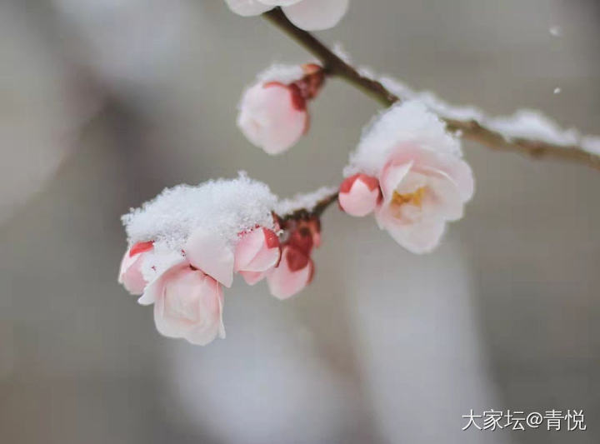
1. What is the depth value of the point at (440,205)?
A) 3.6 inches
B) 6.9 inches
B)
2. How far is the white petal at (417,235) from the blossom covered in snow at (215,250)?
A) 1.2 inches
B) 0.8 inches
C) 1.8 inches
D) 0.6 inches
C)
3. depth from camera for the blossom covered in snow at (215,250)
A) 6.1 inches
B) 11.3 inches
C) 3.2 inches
A)
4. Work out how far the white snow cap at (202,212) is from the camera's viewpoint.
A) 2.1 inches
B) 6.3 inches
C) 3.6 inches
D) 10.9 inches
B)
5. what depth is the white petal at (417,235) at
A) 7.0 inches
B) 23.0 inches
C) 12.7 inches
A)
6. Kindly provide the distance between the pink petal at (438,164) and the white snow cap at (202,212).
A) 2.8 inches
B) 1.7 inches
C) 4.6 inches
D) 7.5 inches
B)
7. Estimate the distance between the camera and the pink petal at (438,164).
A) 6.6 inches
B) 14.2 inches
A)
